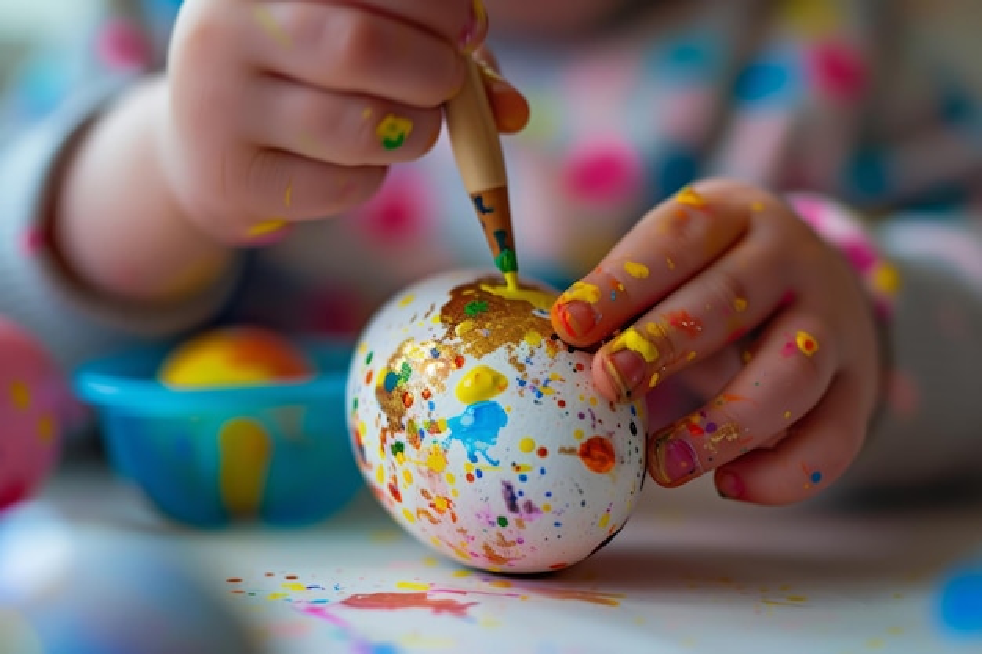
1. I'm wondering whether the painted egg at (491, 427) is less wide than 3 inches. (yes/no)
yes
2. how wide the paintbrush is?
0.3 inches or so.
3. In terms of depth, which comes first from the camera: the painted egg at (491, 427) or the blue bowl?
The closer one is the painted egg.
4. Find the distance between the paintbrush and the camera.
Around 11.8 inches.
